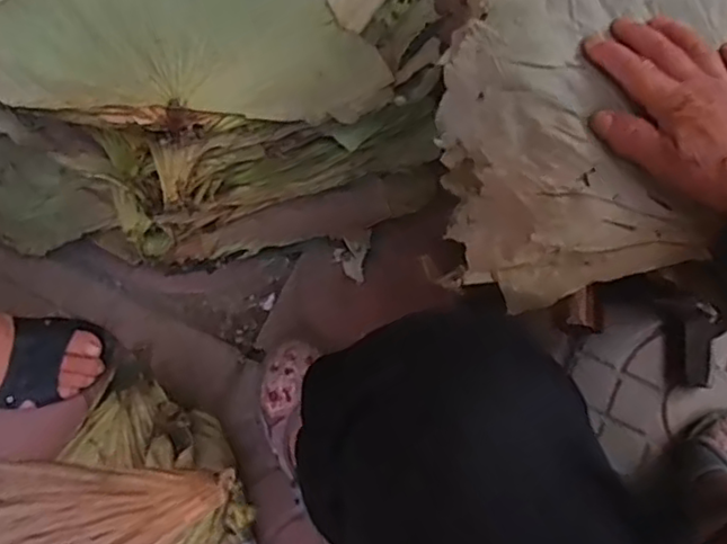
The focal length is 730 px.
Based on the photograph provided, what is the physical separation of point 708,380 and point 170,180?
0.587 meters

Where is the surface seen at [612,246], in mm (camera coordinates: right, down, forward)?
(158, -17, 467)

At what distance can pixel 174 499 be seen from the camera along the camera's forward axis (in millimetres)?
310

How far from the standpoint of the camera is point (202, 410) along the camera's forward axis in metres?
0.774

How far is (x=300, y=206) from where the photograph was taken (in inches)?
29.91

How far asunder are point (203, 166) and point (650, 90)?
389 millimetres

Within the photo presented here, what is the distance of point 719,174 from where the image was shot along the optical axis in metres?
0.420

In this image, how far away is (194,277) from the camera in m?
0.799

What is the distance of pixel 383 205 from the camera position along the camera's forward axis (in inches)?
30.93

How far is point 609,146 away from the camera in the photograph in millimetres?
475

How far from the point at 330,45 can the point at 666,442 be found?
20.69 inches

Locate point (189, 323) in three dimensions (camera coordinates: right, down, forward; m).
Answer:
(-0.189, 0.055, 0.790)

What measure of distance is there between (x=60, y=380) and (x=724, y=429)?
66.5 cm

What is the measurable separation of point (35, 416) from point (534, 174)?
587mm

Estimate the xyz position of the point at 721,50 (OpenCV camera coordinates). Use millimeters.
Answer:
(246, -153, 497)

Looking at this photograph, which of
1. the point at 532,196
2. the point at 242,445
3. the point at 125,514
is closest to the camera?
the point at 125,514

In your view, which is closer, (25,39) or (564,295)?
(564,295)

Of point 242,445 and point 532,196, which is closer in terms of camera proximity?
point 532,196

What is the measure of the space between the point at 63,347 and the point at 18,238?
0.139 m

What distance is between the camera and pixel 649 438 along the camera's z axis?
0.787 metres

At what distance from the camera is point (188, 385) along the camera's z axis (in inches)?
30.64

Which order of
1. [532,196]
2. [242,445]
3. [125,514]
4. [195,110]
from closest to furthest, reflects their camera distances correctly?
[125,514] → [532,196] → [195,110] → [242,445]

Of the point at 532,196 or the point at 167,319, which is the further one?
the point at 167,319
